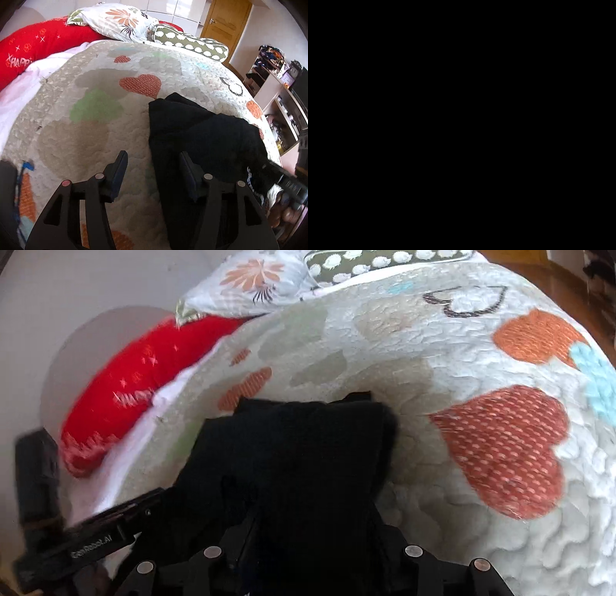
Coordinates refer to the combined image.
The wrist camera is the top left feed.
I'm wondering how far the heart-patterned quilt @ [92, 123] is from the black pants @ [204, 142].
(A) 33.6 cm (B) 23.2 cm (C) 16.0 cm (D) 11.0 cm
(C) 16.0 cm
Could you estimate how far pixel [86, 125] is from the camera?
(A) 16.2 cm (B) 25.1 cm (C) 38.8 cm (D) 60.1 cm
(A) 16.2 cm
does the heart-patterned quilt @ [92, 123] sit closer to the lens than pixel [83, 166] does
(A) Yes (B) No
(B) No
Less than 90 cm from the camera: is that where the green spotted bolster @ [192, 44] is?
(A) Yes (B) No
(A) Yes
